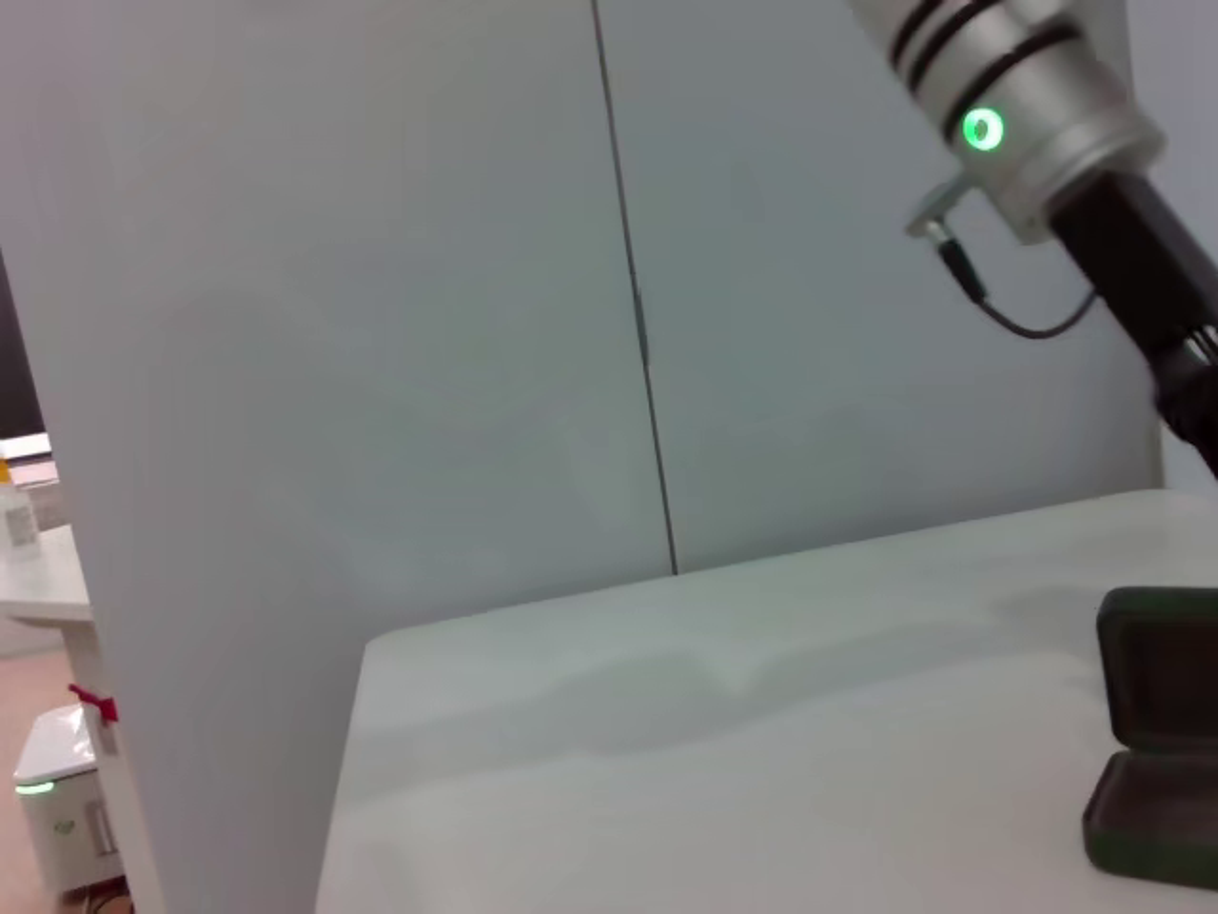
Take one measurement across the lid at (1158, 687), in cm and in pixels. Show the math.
True size ≈ 5.5 cm
Endpoints: (1158, 589), (1158, 751)
Size in pixels = 751 - 589 = 162 px
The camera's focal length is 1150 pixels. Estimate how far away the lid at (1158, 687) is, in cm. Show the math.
Depth = focal length × true size / size in pixels = 1150 × 5.5 / 162 = 39.0 cm
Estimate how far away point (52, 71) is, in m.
0.711
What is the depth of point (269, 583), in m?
0.799
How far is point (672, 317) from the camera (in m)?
0.824
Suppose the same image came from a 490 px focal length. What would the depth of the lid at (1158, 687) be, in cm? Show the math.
Depth = focal length × true size / size in pixels = 490 × 5.5 / 162 = 16.6 cm
